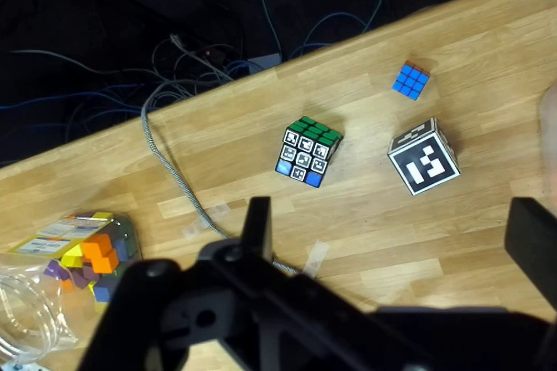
**I need the image direction: is the black-and-white tagged cube near (424, 161) up or down from the small blue-topped cube near (411, 80) in this shot?**
down

**With respect to the image's vertical axis, is the small blue-topped cube near (411, 80) displaced down or up from the patterned cube near (304, 155)?**
up

**Is the small blue-topped cube near (411, 80) too wide for the robot's fingers, which open to 1.4 cm?**
yep

**If we moved the black-and-white tagged cube near (424, 161) instead of the camera, which way sideways would it need to go to be horizontally centred in the photo?**
left

**Please say which way the small blue-topped cube near (411, 80) must be moved horizontally for it to be centred in this photo.**
left

